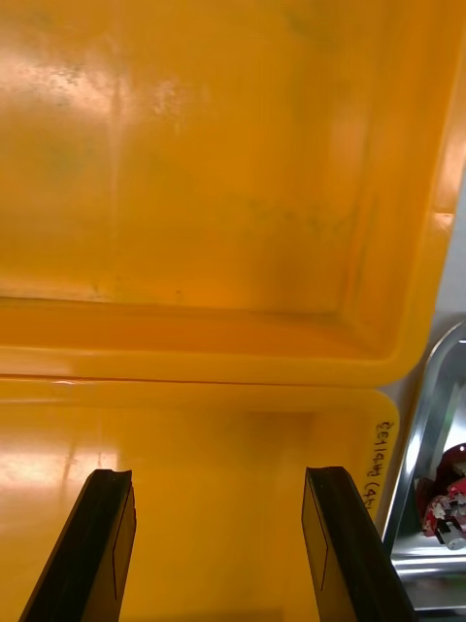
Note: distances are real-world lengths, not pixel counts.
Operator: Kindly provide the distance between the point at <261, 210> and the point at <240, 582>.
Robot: 30.2 centimeters
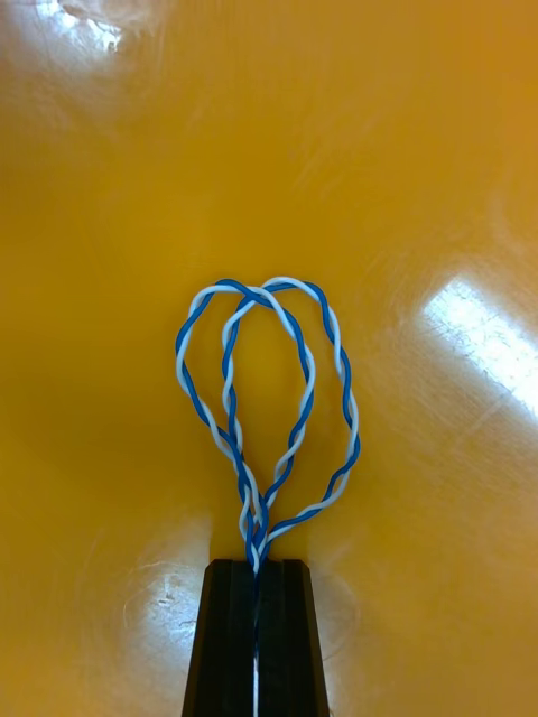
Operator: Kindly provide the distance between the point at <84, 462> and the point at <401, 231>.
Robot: 7.9 centimeters
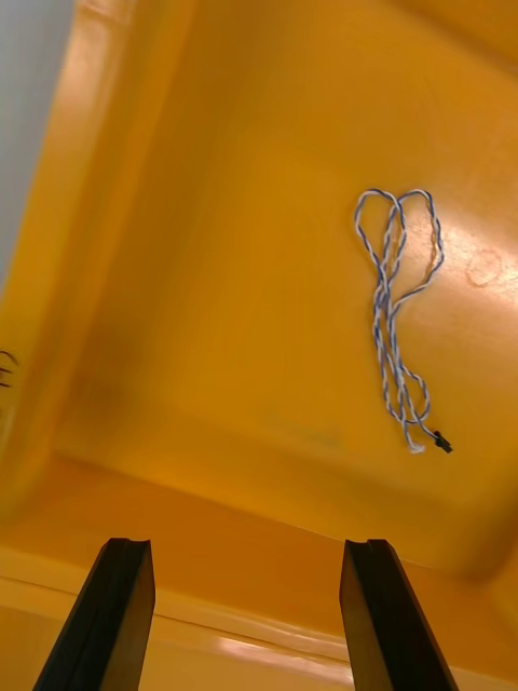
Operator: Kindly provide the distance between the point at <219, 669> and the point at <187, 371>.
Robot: 23.1 centimeters
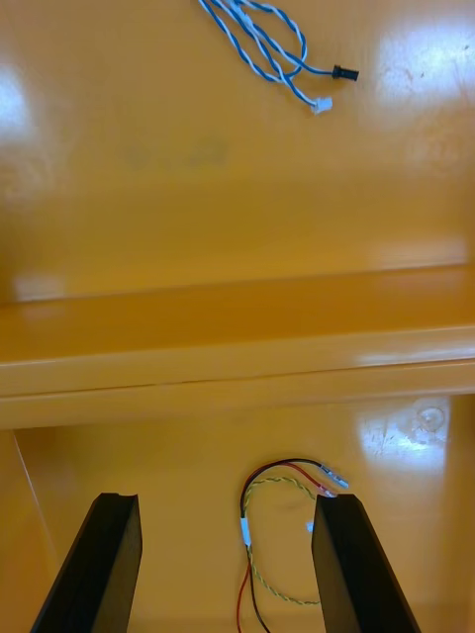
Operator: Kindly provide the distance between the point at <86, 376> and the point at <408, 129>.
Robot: 17.8 centimeters
